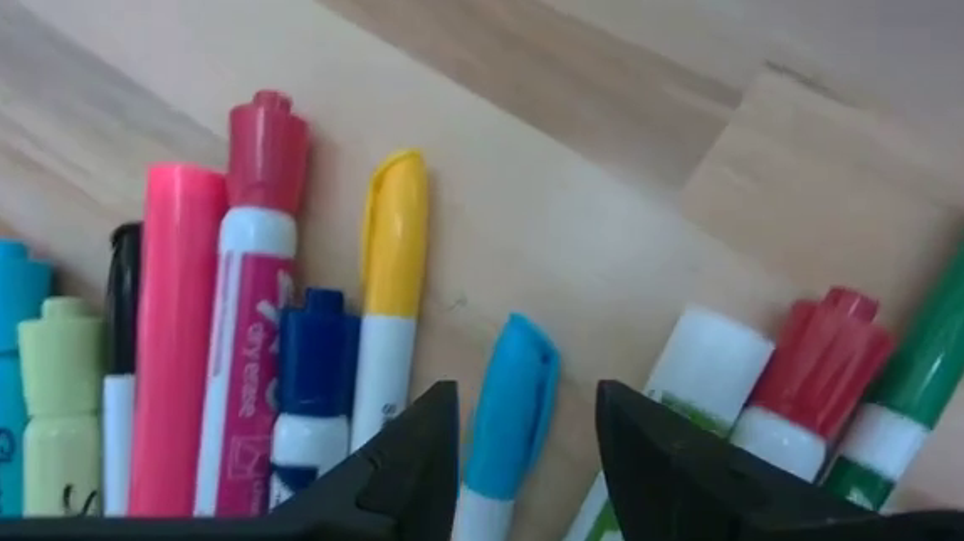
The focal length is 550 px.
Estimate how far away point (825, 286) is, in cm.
11.6
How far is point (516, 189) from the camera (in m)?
0.130
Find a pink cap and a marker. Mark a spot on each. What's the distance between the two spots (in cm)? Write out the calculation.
Pink cap: pixel (269, 131), depth ≈ 12.5 cm
Marker: pixel (397, 200), depth ≈ 12.3 cm
Offset in the image plane ≈ 3.4 cm
Depth offset = 12.5 − 12.3 = 0.2 cm
Straight-line distance = √(offset in the image plane² + depth offset²) = √(3.4² + 0.2²) = 3.4 cm
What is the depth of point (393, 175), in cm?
12.4
